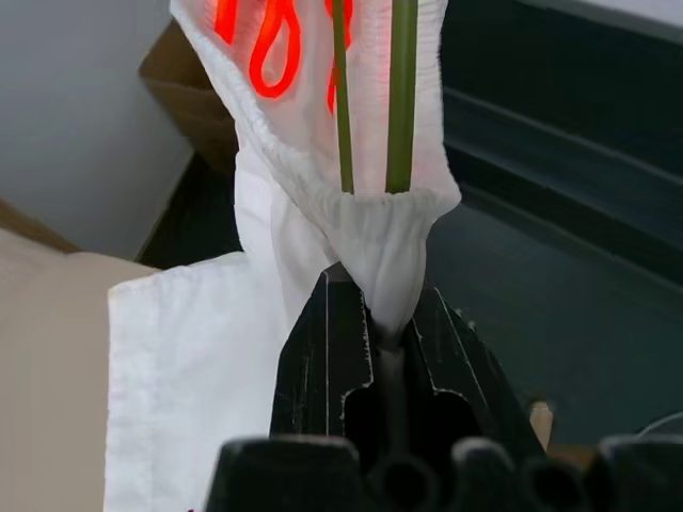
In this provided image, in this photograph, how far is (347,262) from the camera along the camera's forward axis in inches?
2.79

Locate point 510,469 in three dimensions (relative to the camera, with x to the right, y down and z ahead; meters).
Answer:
(0.021, 0.027, 0.052)

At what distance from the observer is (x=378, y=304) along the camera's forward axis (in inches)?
2.70

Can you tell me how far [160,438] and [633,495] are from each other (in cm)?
30.3

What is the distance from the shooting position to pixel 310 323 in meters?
0.067

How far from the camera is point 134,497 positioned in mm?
272

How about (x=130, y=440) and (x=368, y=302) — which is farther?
(x=130, y=440)

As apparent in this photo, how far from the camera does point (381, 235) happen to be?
0.215ft

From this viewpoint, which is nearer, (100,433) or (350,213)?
(350,213)

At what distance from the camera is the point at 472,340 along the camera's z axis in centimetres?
6.6

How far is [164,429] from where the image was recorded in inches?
11.34

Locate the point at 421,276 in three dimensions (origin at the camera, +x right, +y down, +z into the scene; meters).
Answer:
(0.013, 0.004, 0.069)

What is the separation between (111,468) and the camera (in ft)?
0.930

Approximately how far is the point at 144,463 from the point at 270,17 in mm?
284

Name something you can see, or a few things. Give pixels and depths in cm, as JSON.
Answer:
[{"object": "gathered waistband", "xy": [391, 240], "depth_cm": 6.6}]

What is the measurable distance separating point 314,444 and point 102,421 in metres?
0.314

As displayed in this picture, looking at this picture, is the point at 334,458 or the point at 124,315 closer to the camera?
the point at 334,458
